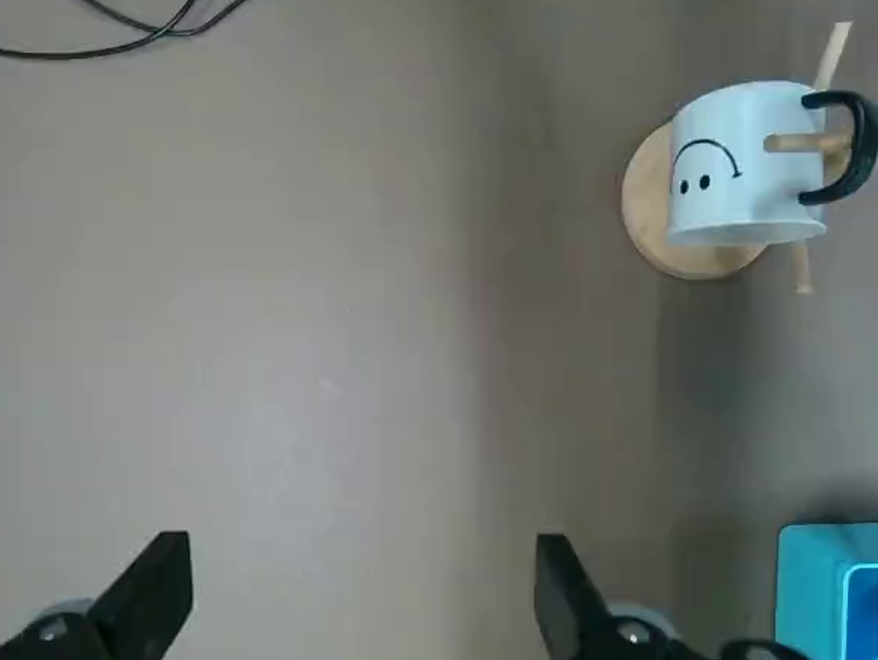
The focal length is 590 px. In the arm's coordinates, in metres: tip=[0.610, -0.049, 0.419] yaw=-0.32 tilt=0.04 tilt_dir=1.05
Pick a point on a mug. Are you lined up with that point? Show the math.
Mug: pixel (738, 192)
Spot straight below the gripper: (393, 364)
Gap right in the picture ≈ 0.215 m
Gap up in the picture ≈ 0.129 m
Picture right, in the arm's axes = (cos(yaw), sin(yaw)) = (cos(-0.32), sin(-0.32)) = (0.949, -0.315)
Picture up, in the arm's axes = (-sin(yaw), cos(yaw)) = (0.315, 0.949)
Move = gap right × picture right + gap up × picture up = 0.215 × (0.949, -0.315) + 0.129 × (0.315, 0.949) = (0.245, 0.055) m
Target = tip + move = (0.610, -0.049) + (0.245, 0.055) = (0.855, 0.006) m
Length of the move = √(0.245² + 0.055²) = 0.251 m
Lined up (within 0.02 m)? 0.251 ≥ 0.02, so no
